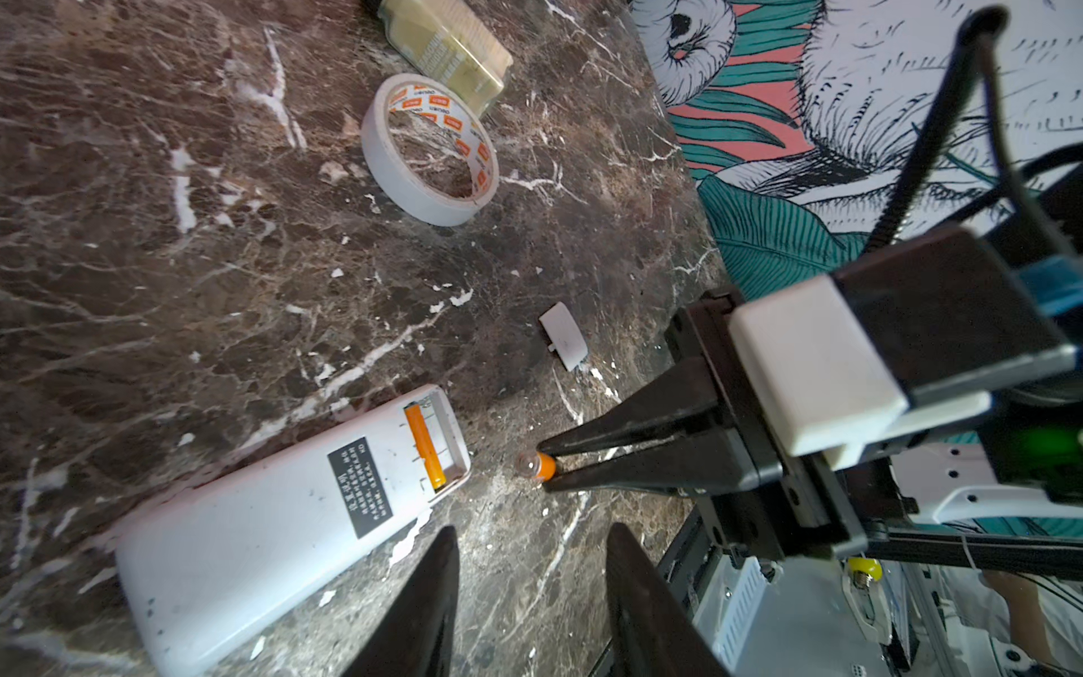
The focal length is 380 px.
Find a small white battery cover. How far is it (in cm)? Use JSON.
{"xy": [558, 322], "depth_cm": 31.3}
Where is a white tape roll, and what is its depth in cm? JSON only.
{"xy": [419, 95], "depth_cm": 26.2}
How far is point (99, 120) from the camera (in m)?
0.16
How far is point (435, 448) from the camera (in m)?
0.20
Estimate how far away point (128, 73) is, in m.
0.17
